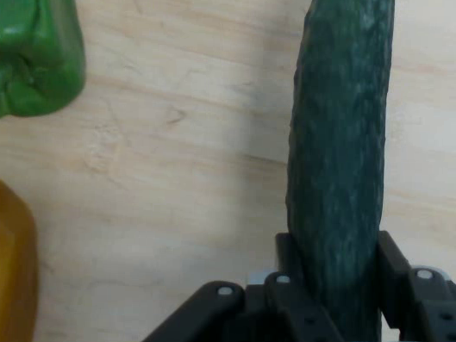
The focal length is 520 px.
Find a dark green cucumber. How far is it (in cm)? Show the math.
Pixel: (334, 201)
Endpoints: (287, 165), (383, 169)
Size in the image = √((383 − 287)² + (169 − 165)²) = 96 px
Physical size ≈ 3.3 cm
Distance from the camera = focal length × physical size ÷ size in the image = 520 × 3.3 ÷ 96 = 17.9 cm
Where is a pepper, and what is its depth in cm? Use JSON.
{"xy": [29, 63], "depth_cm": 20.8}
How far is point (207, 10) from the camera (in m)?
0.268
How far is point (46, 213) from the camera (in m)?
0.232
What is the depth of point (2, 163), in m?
0.235
